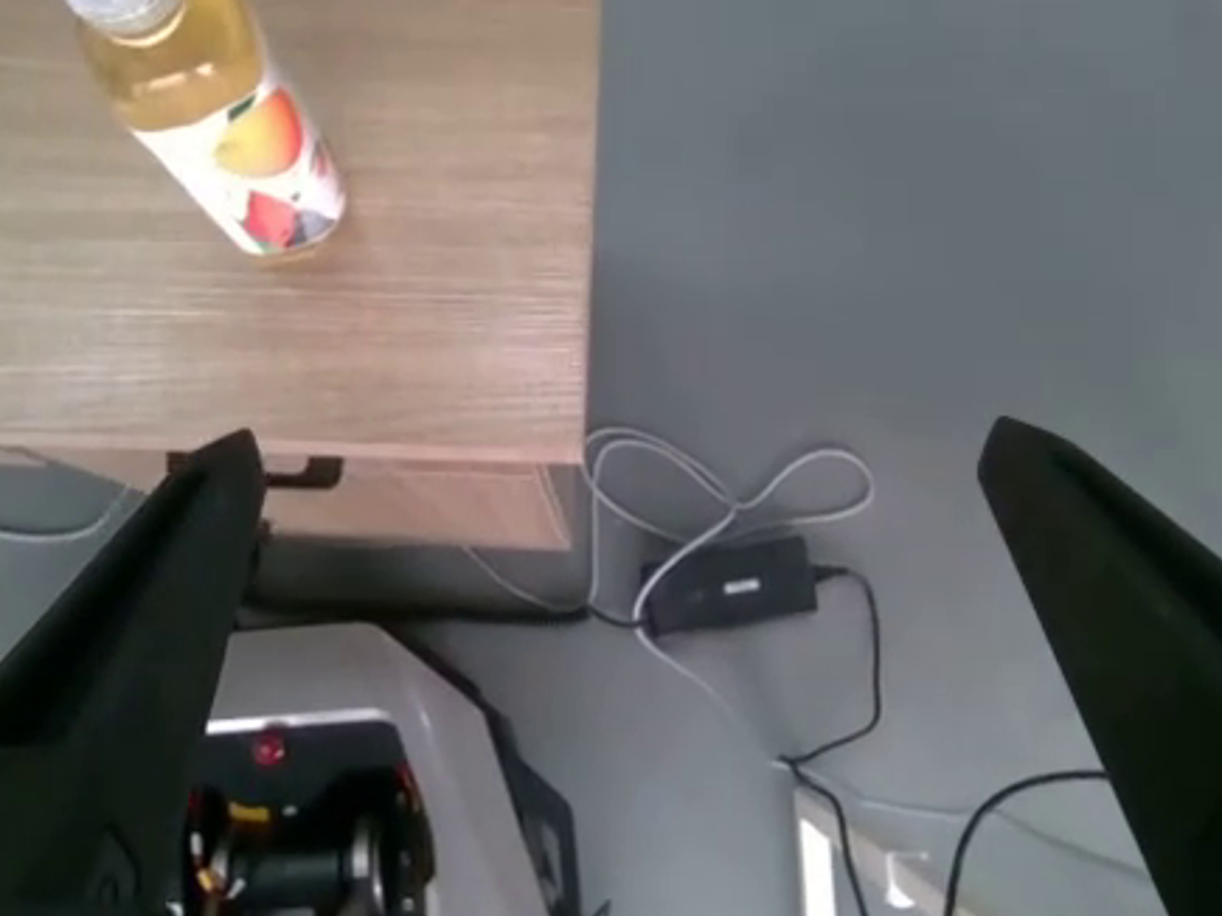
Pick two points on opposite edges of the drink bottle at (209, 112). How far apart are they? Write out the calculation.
True span ≈ 5.8 cm
Opposite edges: (148, 147), (280, 73)
Apparent span = √((280 - 148)² + (147 - 73)²) = 151 px
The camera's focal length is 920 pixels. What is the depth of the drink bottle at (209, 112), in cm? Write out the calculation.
Depth = focal length × true span / apparent span = 920 × 5.8 / 151 = 35.3 cm
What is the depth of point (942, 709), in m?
1.156
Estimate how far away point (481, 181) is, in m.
0.474
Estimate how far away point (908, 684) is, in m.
1.163
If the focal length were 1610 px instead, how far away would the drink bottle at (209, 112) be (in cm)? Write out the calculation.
Depth = focal length × true span / apparent span = 1610 × 5.8 / 151 = 61.8 cm
